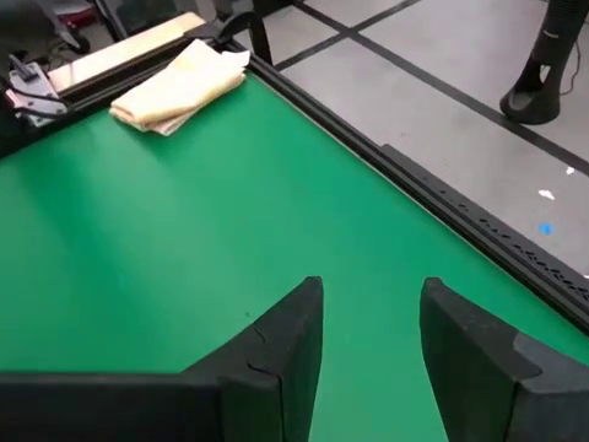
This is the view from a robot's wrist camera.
[request] Which is closer to where the photo was taken from, the surface at column 317, row 127 or the surface at column 567, row 173? Tell me briefly.
[reply] the surface at column 317, row 127
[request] distance camera the mat at column 179, row 85
Tell me briefly.
[reply] About 645 millimetres from the camera.
[request] How far does the mat at column 179, row 85 sit from the surface at column 317, row 127? Answer in a sentence.
[reply] They're about 235 millimetres apart.
